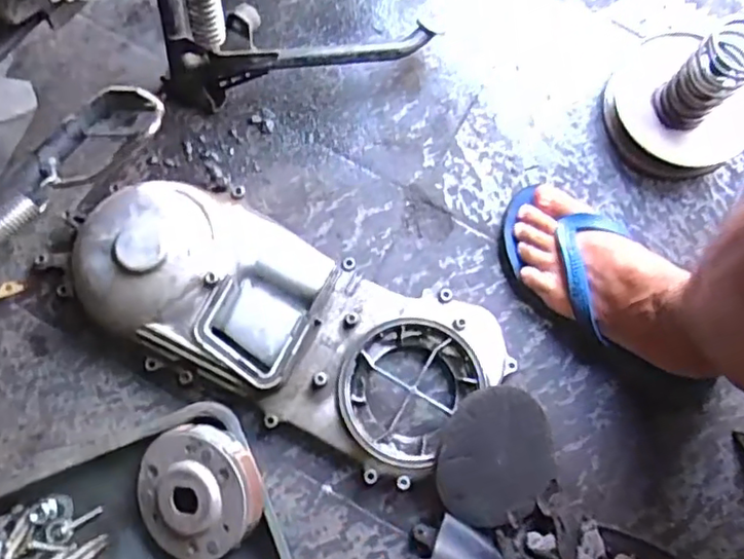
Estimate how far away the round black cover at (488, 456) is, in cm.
58.1
